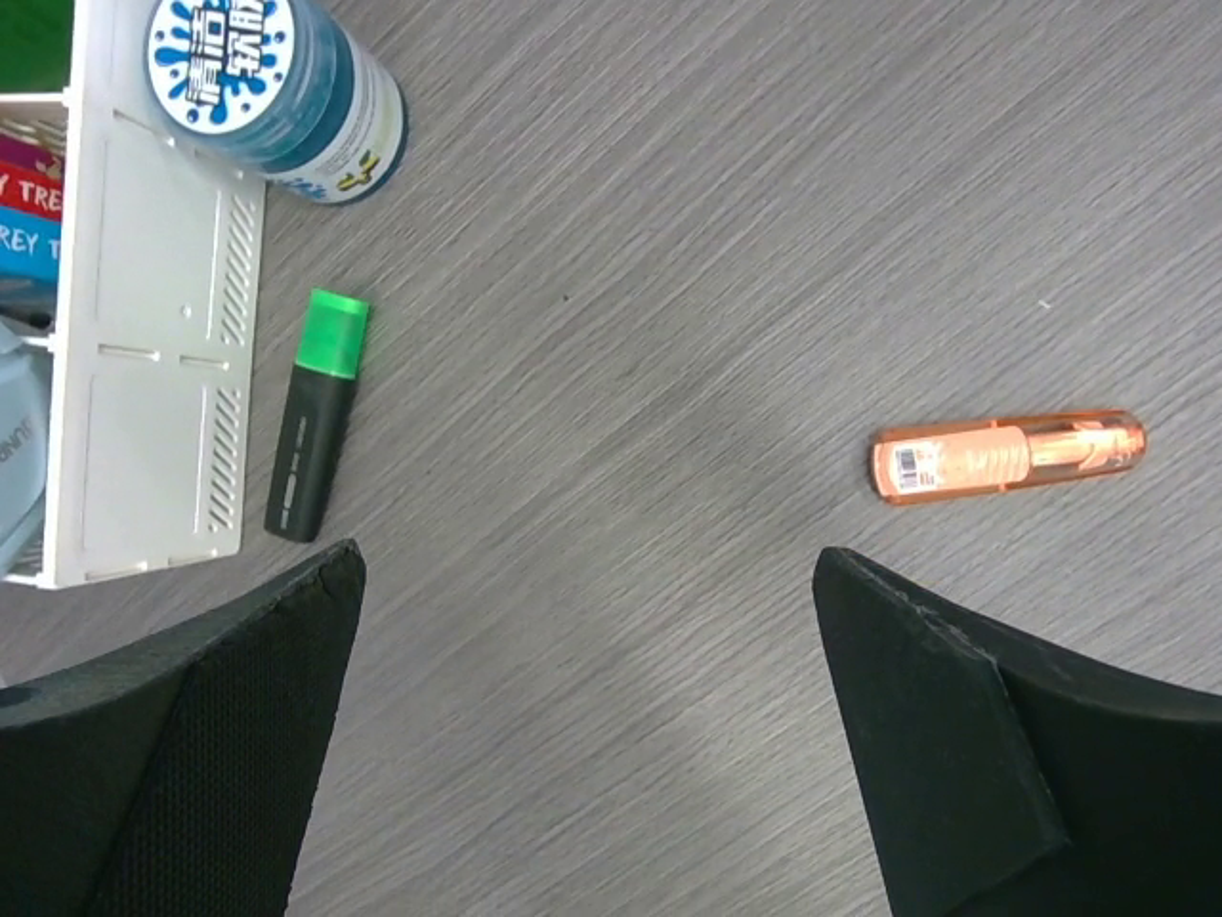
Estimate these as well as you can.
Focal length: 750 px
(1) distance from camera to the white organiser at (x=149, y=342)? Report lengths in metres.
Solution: 0.28 metres.
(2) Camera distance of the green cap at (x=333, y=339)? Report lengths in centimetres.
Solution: 30 centimetres.
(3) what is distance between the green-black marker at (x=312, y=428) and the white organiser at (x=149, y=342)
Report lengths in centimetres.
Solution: 7 centimetres.
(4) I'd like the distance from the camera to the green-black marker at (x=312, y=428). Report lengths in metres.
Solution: 0.31 metres.
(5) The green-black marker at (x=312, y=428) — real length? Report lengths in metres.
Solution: 0.10 metres.
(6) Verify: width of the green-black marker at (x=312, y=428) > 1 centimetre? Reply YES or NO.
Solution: YES.
